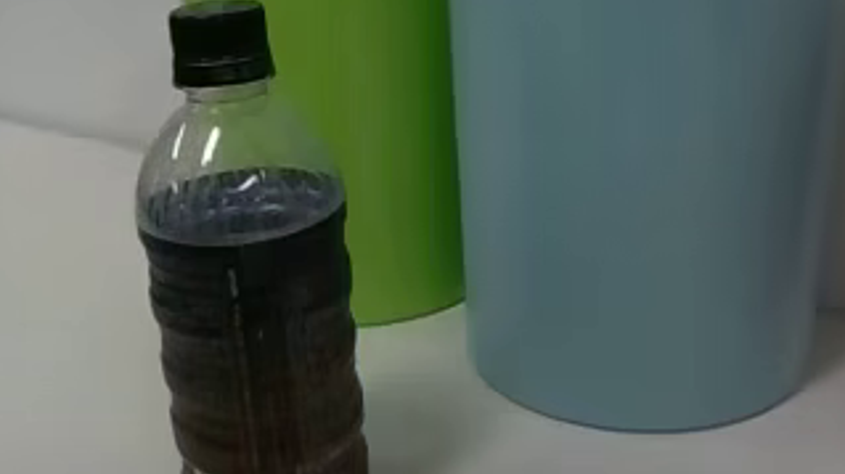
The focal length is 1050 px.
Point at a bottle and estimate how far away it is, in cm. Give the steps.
Position in the image: (255, 282)
Opposite edges: (150, 291), (348, 258)
Span in pixels = sqrt((348 - 150)^2 + (291 - 258)^2) = 201 px
Physical span ≈ 6.5 cm
Distance = focal length * physical span / span in pixels = 1050 * 6.5 / 201 = 34.0 cm
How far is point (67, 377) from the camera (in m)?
0.49
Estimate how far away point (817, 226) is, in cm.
40.3
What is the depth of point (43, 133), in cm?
88.4
